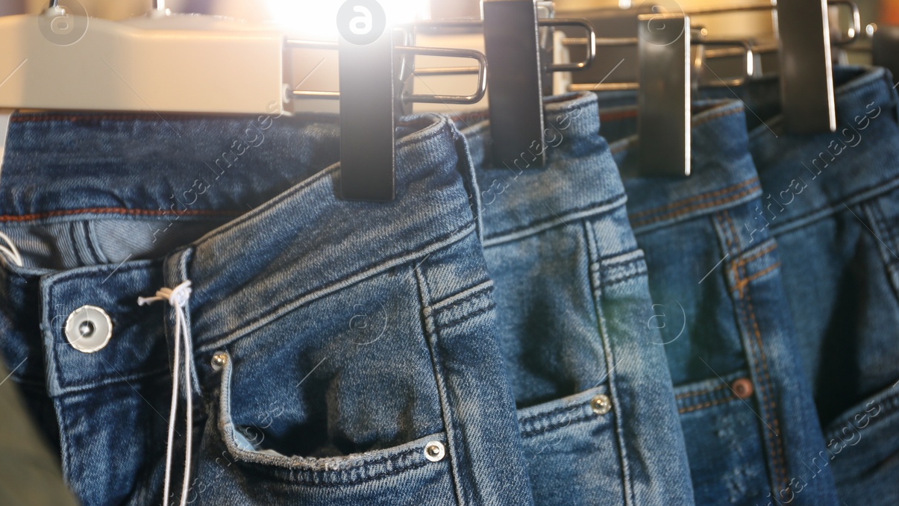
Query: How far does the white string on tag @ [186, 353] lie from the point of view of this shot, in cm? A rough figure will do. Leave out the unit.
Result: 47
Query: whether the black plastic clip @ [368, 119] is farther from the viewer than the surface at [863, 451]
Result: No
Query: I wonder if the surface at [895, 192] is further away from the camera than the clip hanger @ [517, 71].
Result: Yes
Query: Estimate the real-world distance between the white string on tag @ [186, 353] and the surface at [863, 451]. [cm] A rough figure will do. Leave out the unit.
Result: 27
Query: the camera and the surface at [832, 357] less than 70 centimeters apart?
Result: Yes
